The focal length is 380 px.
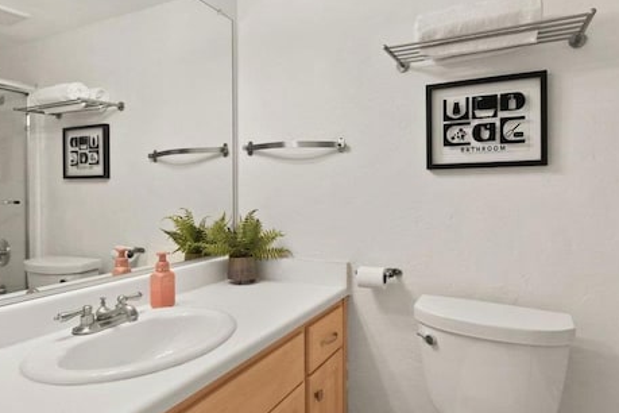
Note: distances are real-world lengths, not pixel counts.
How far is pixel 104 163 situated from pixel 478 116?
4.28 feet

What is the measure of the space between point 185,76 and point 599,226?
1.64 meters

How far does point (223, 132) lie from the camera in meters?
1.77

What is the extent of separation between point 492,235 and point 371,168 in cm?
51

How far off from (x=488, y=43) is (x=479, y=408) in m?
1.14

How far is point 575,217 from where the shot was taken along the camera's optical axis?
122 centimetres

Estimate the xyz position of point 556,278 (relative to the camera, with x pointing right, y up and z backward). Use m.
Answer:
(0.82, -0.24, -1.25)

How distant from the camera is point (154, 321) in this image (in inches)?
45.8

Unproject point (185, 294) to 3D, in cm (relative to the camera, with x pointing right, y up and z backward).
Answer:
(-46, -33, -147)

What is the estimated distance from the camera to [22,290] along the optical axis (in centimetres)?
110

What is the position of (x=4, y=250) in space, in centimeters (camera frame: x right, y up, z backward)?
(-82, -12, -108)

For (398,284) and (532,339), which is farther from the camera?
(398,284)

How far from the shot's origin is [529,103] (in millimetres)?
1250

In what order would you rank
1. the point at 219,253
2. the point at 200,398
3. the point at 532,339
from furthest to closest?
1. the point at 219,253
2. the point at 532,339
3. the point at 200,398

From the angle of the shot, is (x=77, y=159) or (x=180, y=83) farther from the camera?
(x=180, y=83)

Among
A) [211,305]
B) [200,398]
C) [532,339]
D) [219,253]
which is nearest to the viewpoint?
[200,398]

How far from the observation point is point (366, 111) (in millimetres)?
1519

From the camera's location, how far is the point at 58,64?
1166mm

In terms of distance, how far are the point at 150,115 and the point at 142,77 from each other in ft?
0.46

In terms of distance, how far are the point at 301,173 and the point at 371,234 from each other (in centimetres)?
40

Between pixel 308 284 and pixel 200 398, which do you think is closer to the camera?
pixel 200 398

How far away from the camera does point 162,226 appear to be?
1539 mm

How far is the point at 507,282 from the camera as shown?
1316mm
